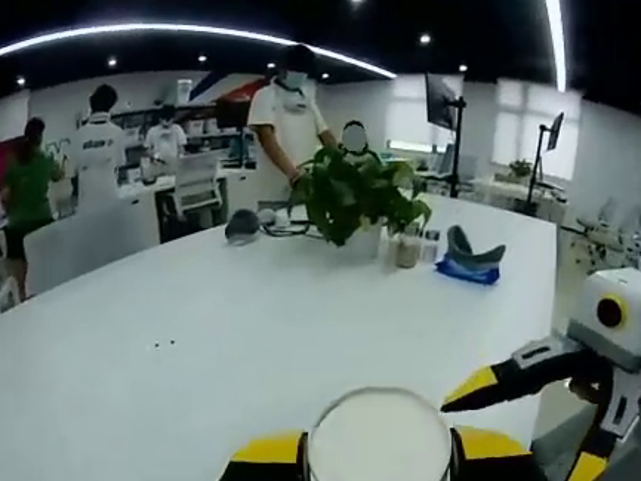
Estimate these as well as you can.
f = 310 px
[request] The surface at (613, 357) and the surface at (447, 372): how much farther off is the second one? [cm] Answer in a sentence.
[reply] The front-to-back separation from the surface at (613, 357) back to the surface at (447, 372) is 30.1 centimetres.
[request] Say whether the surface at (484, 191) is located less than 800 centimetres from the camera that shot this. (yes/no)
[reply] yes
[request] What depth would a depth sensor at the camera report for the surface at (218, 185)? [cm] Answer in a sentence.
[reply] From where the picture was taken, the surface at (218, 185) is about 316.7 centimetres away.
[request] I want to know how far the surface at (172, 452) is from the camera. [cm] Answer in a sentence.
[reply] The surface at (172, 452) has a depth from the camera of 30.7 centimetres.
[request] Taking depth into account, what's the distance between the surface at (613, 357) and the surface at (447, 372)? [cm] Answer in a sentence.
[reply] In the real scene, the surface at (613, 357) and the surface at (447, 372) are separated by 32.9 centimetres, point to point.
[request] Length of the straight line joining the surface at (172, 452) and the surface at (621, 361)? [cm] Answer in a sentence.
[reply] As the crow flies, the surface at (172, 452) to the surface at (621, 361) is 49.6 centimetres.
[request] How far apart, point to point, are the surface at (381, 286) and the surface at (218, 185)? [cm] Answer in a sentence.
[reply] In the real scene, the surface at (381, 286) and the surface at (218, 185) are separated by 280.4 centimetres, point to point.
